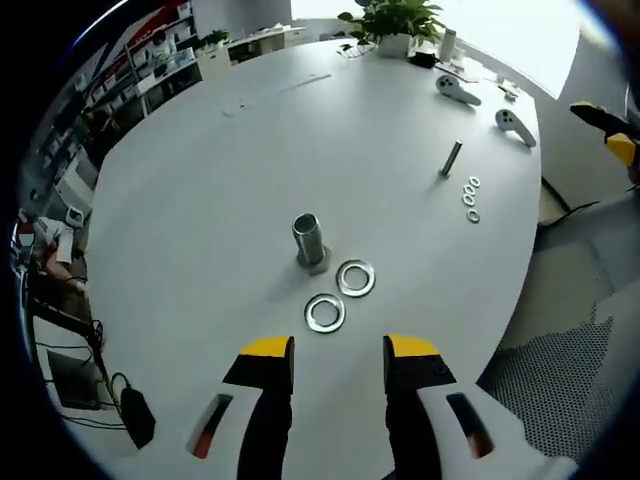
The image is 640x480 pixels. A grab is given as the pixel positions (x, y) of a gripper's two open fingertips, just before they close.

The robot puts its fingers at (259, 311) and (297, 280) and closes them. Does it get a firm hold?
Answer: No

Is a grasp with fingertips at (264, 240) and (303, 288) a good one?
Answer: No

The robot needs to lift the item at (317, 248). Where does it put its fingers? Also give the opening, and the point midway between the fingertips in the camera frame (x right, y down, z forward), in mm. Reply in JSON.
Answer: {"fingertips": [[278, 261], [340, 229]], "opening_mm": 56, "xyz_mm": [-21, 1, 167]}

